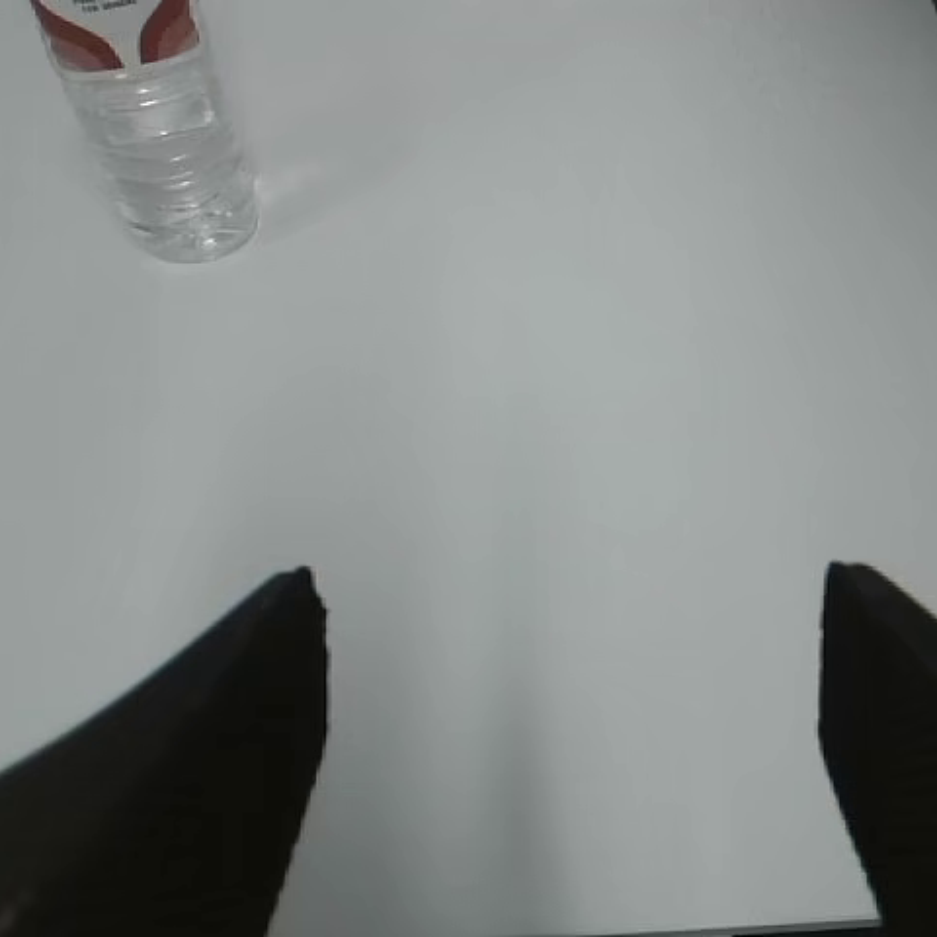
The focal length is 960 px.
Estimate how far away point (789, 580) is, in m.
0.38
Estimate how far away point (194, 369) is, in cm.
42.1
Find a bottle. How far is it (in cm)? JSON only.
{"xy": [131, 59], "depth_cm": 37.4}
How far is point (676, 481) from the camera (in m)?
0.41
